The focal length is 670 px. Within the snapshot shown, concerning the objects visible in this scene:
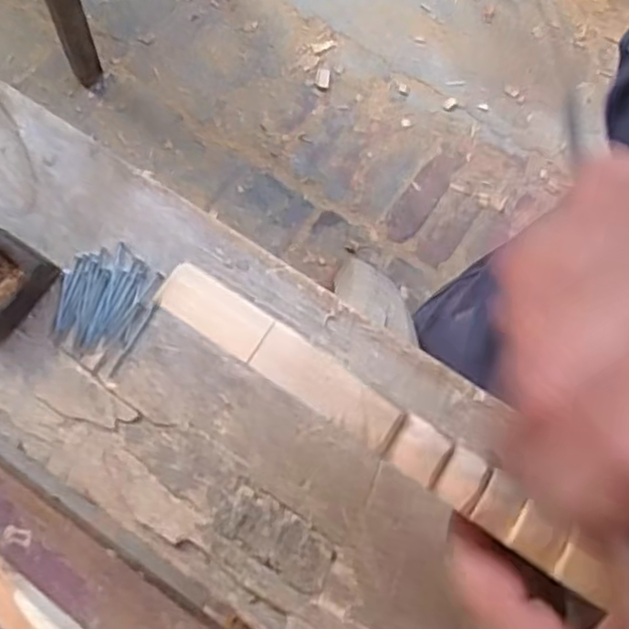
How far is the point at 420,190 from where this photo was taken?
92.6 cm

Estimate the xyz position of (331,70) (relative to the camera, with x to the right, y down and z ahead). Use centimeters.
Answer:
(2.5, -36.6, 94.3)

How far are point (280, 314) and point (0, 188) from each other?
7.67 inches

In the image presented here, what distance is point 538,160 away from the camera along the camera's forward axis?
36.54 inches

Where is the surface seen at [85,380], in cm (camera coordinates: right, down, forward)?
(-13.1, 3.2, 41.1)

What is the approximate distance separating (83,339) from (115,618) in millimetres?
146

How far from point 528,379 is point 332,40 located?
0.882 metres

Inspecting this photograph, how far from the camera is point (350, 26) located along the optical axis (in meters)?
0.951

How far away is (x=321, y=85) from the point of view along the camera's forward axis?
3.092 feet

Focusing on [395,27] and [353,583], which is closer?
[353,583]

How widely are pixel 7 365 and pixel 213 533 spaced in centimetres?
15.3

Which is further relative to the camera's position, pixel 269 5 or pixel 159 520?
pixel 269 5

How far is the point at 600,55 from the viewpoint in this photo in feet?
3.167

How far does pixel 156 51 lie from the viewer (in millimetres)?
962

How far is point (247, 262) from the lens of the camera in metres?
0.408

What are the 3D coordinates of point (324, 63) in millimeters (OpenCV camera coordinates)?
(14, -378, 945)

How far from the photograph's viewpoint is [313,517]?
15.68 inches

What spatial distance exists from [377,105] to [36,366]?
0.674 meters

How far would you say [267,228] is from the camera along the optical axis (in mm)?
913

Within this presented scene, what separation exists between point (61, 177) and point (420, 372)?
25.1 cm

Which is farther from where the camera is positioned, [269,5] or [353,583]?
[269,5]
